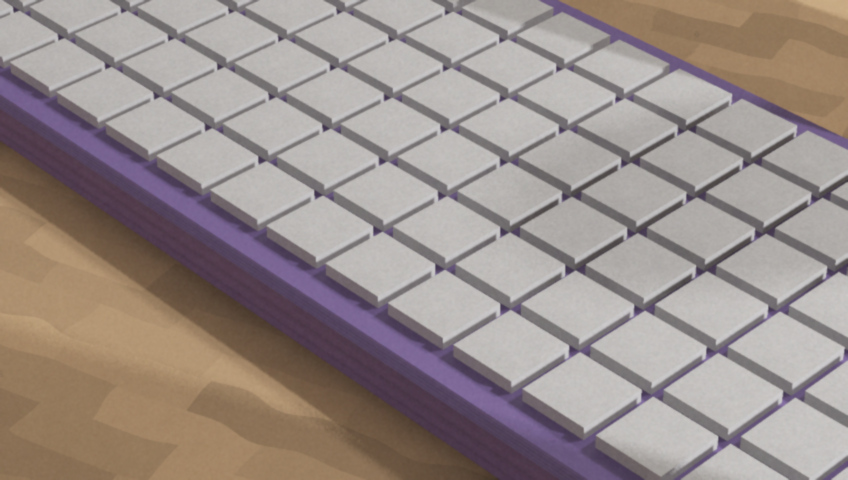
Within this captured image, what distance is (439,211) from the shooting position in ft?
1.506

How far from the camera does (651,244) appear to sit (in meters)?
0.448

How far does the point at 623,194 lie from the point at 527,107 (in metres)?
0.044

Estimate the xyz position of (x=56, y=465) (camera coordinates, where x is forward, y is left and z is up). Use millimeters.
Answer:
(419, 72, -44)

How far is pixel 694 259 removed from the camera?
1.464 ft

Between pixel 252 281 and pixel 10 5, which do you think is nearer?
pixel 252 281

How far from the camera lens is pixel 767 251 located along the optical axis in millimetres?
446

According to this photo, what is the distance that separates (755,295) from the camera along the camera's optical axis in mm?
437

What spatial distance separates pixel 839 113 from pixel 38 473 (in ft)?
0.713

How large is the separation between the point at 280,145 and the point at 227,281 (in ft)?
0.128

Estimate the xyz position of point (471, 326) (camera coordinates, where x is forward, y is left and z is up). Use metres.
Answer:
(0.428, -0.009, -0.017)

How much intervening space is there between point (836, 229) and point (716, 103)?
5.4cm

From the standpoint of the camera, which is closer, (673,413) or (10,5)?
(673,413)

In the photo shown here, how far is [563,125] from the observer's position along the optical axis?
490mm

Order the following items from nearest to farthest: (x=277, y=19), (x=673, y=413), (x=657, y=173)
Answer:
1. (x=673, y=413)
2. (x=657, y=173)
3. (x=277, y=19)

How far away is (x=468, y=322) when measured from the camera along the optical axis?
16.82 inches

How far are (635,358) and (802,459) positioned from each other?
4.1 cm

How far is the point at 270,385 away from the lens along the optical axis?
0.439m

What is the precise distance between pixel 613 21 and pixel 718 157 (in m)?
0.094

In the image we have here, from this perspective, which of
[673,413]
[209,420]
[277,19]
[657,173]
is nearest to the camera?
[673,413]

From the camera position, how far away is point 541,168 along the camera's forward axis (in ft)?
1.548

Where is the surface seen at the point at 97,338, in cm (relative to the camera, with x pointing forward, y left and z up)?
(45.2, 6.9, -2.1)
